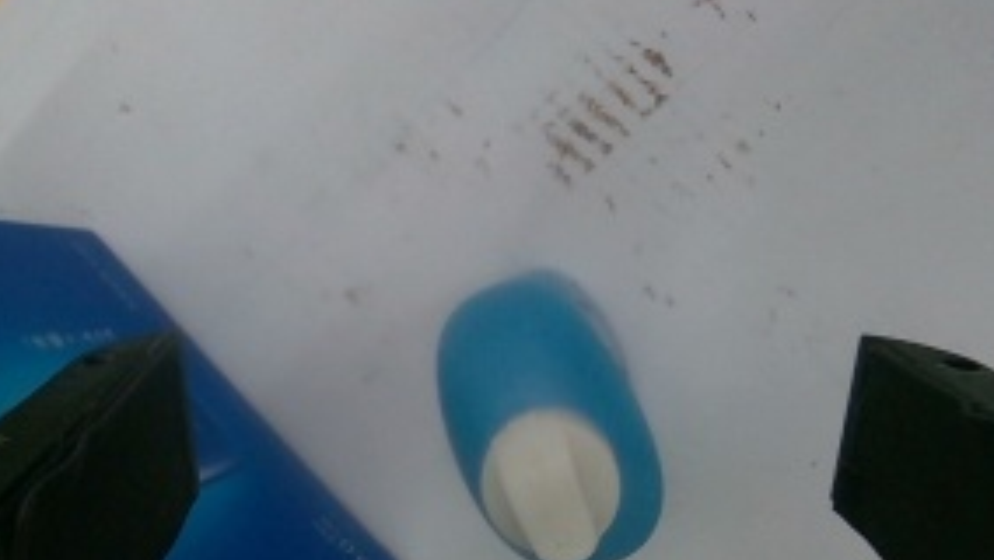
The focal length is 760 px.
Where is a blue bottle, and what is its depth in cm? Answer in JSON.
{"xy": [544, 414], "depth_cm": 18.6}
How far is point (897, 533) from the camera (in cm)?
8.7
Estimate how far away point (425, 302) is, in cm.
37.4
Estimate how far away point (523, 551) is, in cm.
18.2
